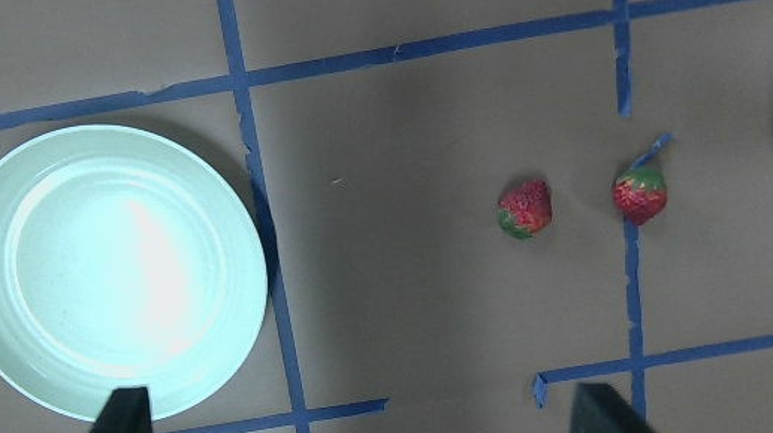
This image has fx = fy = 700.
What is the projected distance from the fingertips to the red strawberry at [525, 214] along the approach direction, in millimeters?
278 millimeters
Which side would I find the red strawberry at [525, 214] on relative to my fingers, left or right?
right
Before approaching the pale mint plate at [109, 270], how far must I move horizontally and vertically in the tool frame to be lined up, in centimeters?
15 centimeters left, 5 centimeters down
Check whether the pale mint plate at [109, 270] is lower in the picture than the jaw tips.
no
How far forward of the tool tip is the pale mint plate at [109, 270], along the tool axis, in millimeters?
293 millimeters
